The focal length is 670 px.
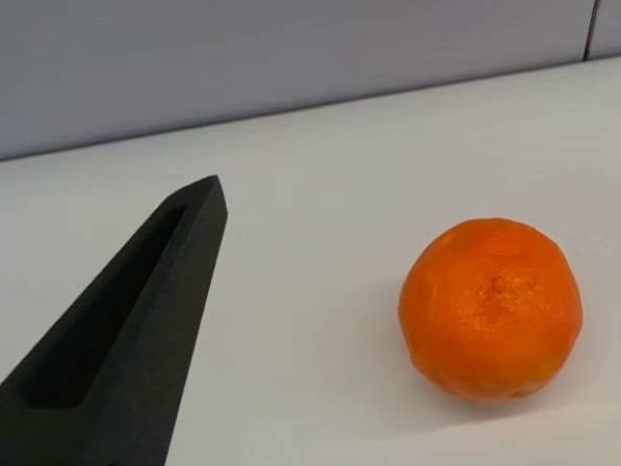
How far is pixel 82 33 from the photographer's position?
0.326 metres

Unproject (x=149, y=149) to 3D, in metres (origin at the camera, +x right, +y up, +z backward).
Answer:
(-0.088, 0.048, -0.401)

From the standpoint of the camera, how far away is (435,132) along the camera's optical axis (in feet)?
1.189

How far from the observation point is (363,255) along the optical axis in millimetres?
344

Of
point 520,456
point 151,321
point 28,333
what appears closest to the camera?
point 151,321

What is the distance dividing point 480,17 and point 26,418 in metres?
0.296

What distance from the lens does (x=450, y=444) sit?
0.974ft

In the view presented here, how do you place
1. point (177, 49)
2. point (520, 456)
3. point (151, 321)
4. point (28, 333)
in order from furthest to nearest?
point (28, 333) > point (177, 49) > point (520, 456) > point (151, 321)

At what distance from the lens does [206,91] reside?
368 millimetres

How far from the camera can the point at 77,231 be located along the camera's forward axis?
0.390 meters

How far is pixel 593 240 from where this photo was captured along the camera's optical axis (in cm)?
31.7

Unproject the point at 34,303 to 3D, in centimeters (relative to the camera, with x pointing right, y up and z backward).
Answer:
(-13.9, -3.6, -37.8)

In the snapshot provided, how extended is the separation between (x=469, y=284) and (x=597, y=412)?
99mm

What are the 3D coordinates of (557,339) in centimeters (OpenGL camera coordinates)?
(9.5, -4.1, -24.7)

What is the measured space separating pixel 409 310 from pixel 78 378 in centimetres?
18.8

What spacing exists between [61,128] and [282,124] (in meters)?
0.119

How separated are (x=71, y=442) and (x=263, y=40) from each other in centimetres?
28.3

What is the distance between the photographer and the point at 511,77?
1.196 ft

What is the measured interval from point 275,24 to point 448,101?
0.348ft

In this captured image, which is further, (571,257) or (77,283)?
(77,283)

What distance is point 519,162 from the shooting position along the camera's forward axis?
0.343 meters

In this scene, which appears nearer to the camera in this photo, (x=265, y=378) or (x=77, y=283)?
(x=265, y=378)
